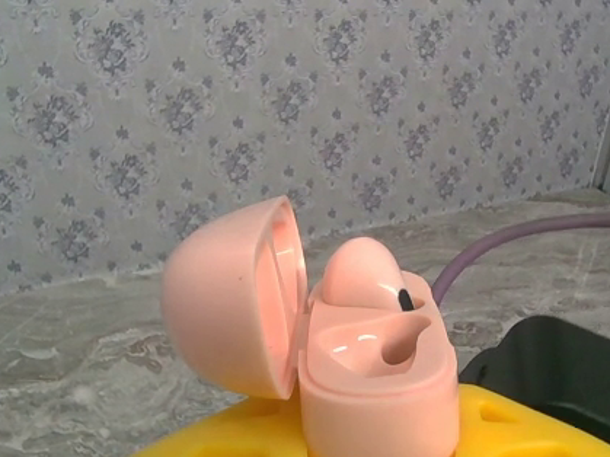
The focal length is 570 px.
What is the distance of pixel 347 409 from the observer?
0.07 metres

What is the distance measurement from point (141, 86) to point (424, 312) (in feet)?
1.78

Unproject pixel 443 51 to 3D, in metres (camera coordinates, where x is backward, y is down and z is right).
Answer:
(-0.677, -0.216, 0.169)

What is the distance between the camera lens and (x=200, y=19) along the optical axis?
0.56 m

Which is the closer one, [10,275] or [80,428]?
[80,428]

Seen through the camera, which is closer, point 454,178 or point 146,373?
point 146,373

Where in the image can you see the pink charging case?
(373, 367)

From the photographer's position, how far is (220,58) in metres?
0.59

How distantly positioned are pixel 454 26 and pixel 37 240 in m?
0.52

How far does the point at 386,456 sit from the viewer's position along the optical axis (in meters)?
0.07

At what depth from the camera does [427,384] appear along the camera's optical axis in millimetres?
65

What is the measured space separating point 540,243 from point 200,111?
43.8cm

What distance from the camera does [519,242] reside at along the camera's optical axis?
2.288 ft

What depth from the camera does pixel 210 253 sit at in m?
0.07

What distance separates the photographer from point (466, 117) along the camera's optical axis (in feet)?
2.41

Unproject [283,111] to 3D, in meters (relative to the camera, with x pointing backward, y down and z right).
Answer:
(-0.637, -0.130, -0.023)

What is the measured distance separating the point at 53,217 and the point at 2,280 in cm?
8.3

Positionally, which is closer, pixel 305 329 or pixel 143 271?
pixel 305 329
